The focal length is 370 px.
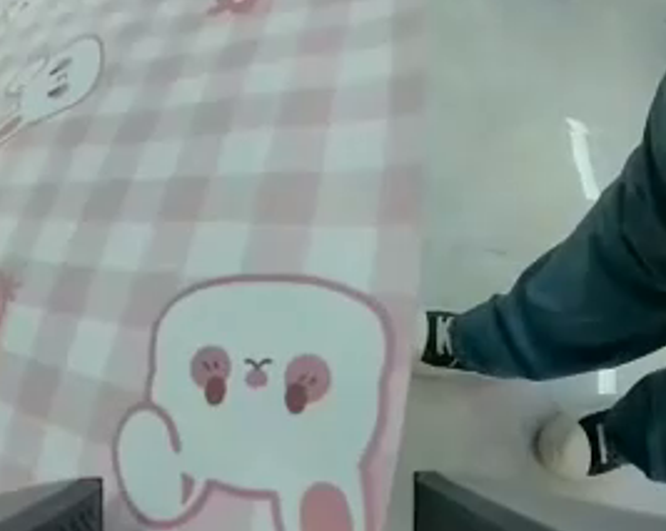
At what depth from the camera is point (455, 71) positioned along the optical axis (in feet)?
3.480

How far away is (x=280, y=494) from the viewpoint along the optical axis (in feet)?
0.279

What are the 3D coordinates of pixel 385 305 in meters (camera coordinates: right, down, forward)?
(0.015, 0.011, 0.104)

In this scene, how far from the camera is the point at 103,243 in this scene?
12.5cm

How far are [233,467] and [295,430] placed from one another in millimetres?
20

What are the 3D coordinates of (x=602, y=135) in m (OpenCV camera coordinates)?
(0.762, -0.366, 0.957)

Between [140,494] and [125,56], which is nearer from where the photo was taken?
[140,494]

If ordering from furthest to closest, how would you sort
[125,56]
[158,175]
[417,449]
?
1. [417,449]
2. [125,56]
3. [158,175]

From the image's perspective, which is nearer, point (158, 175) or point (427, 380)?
point (158, 175)

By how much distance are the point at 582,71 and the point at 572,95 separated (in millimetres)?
146

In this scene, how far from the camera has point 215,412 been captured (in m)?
0.095

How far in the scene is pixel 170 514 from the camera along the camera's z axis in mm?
84

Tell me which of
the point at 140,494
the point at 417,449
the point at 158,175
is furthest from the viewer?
the point at 417,449

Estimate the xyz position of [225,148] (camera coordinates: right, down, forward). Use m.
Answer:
(-0.039, -0.045, 0.136)

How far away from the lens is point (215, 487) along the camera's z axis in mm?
87

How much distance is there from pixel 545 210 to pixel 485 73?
1.548 feet

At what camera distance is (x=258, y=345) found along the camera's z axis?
10.2cm

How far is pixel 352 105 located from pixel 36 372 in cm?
15.2

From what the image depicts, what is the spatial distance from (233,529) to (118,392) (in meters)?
0.054

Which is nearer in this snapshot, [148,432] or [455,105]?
[148,432]

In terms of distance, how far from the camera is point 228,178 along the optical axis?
0.424ft

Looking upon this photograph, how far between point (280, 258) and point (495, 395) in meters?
0.744

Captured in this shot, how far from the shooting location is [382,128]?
0.130m
